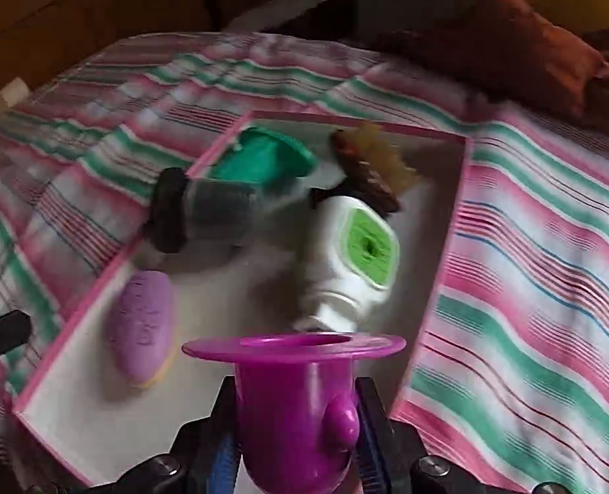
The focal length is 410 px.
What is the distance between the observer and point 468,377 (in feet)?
0.599

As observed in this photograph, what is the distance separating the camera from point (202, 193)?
0.245 metres

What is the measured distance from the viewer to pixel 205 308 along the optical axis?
24.2 centimetres

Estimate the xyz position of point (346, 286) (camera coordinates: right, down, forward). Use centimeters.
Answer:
(1.9, 1.8, 18.8)

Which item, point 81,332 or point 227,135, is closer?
point 81,332

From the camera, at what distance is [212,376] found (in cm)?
21.0

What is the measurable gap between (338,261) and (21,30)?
1009 mm

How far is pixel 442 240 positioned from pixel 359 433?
0.586 ft

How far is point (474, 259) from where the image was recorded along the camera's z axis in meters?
0.230

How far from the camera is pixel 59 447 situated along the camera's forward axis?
17.6 cm

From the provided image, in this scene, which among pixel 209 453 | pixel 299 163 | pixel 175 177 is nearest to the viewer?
pixel 209 453

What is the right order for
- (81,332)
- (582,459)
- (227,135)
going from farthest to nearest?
1. (227,135)
2. (81,332)
3. (582,459)

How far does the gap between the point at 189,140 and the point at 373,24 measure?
791 millimetres

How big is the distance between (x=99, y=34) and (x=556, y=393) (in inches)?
46.29

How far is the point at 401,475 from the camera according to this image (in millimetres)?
74

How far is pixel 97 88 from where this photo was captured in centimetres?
59.1

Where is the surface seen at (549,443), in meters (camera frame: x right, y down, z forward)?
(0.123, 0.095, 0.158)

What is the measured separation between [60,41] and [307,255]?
3.312 feet

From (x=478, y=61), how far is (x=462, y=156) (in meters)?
0.159

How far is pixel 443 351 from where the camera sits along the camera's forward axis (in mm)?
198

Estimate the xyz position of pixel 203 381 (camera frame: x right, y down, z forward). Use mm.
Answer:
(-56, 73, 209)

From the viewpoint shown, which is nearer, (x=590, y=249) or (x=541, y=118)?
(x=590, y=249)
